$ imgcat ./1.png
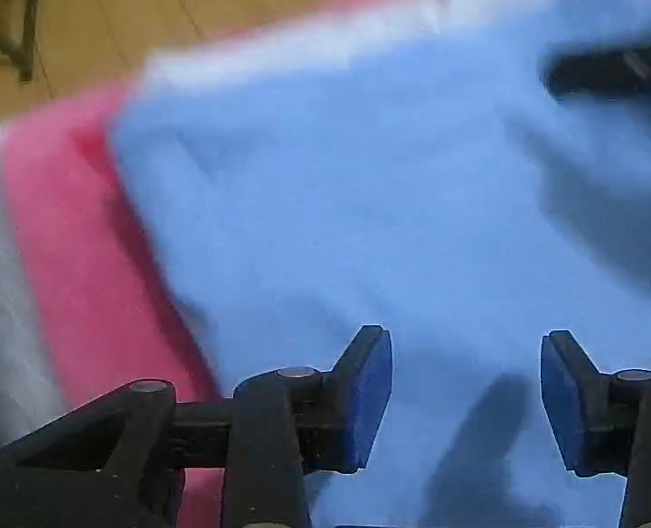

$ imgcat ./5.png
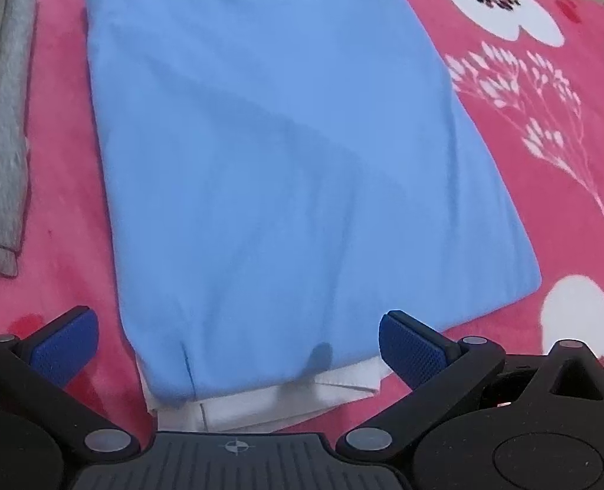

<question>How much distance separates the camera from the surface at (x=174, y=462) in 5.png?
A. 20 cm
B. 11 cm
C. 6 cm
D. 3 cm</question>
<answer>C. 6 cm</answer>
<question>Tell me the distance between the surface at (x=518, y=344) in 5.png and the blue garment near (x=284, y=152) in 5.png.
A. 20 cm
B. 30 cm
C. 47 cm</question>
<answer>A. 20 cm</answer>
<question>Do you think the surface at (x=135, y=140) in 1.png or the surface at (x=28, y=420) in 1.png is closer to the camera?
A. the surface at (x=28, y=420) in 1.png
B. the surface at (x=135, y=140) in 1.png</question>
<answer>A. the surface at (x=28, y=420) in 1.png</answer>
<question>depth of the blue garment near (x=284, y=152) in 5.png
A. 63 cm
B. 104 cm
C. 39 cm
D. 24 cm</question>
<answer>D. 24 cm</answer>
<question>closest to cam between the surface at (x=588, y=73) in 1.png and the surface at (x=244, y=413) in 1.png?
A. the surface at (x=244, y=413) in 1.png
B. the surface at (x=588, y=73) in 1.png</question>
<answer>A. the surface at (x=244, y=413) in 1.png</answer>
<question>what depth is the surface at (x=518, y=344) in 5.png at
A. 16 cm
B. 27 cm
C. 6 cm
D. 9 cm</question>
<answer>B. 27 cm</answer>
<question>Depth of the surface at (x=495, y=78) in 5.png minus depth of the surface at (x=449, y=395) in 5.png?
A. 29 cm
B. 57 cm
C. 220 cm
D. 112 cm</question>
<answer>A. 29 cm</answer>
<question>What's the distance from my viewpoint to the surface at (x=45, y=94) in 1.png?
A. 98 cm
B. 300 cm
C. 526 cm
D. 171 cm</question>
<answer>A. 98 cm</answer>
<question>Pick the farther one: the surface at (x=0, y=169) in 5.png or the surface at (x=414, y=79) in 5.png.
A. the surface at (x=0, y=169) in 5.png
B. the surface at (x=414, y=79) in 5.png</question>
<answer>B. the surface at (x=414, y=79) in 5.png</answer>
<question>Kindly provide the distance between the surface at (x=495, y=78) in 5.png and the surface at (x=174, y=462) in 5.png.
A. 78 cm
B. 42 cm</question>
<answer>B. 42 cm</answer>
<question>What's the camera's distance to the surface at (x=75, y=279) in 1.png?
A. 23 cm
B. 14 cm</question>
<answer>A. 23 cm</answer>
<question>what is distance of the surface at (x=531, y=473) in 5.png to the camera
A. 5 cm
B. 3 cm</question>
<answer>A. 5 cm</answer>
